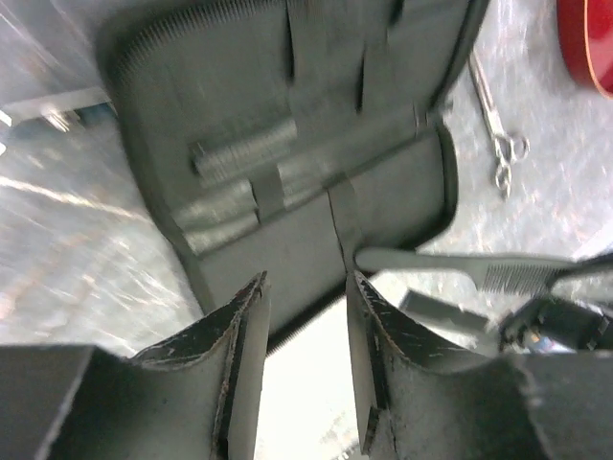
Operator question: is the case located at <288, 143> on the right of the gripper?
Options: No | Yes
No
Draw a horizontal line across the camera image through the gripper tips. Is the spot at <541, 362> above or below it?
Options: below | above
below
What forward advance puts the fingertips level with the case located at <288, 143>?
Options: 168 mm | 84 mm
84 mm
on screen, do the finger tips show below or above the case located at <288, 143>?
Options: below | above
below
